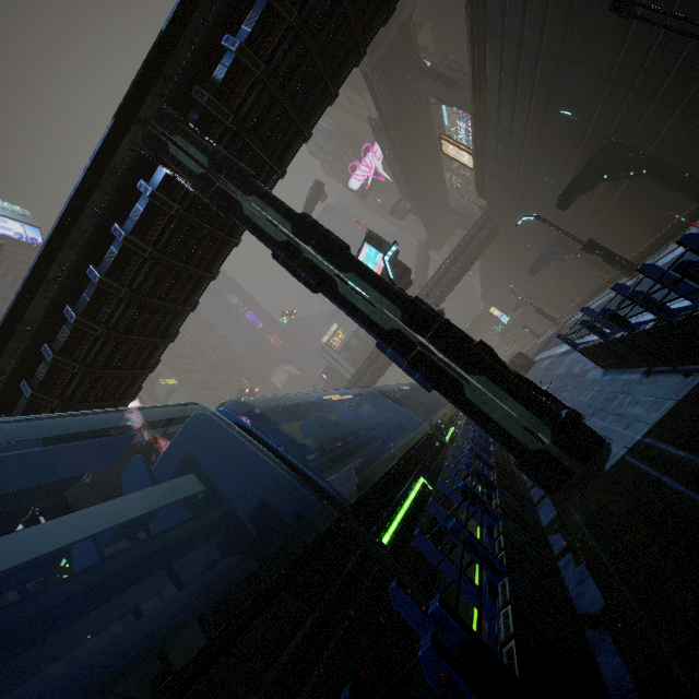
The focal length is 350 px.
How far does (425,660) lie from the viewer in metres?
1.66

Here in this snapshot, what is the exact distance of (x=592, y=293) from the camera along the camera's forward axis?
27.9 meters

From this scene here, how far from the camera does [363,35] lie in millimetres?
9469

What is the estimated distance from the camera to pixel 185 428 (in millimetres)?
5355

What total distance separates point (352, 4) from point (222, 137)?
459 centimetres

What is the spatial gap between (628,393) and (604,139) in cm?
1759

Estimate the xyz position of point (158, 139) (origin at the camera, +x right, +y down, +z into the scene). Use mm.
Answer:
(-4810, -5306, 8820)

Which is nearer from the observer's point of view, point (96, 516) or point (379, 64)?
point (96, 516)

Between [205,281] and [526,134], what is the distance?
2054 centimetres

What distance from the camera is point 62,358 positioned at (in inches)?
383

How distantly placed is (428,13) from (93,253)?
40045 millimetres

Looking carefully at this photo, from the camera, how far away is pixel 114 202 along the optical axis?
9.02 meters

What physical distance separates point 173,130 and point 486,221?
32147 millimetres

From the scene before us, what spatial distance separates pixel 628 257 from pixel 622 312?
59.2ft

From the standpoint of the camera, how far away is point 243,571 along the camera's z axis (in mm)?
3256

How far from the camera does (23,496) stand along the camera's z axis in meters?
11.4

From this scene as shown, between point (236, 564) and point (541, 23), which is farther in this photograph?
point (541, 23)

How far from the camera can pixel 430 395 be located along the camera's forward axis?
798 inches

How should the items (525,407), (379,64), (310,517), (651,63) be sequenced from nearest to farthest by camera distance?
(310,517) < (525,407) < (651,63) < (379,64)

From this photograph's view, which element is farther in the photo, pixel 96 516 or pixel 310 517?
pixel 310 517

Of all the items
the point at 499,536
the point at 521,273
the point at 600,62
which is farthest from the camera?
the point at 521,273

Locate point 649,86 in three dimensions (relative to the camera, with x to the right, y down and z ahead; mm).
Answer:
(11513, -10087, 13422)

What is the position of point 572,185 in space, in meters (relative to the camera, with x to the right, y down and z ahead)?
(10.87, -8.00, 17.02)
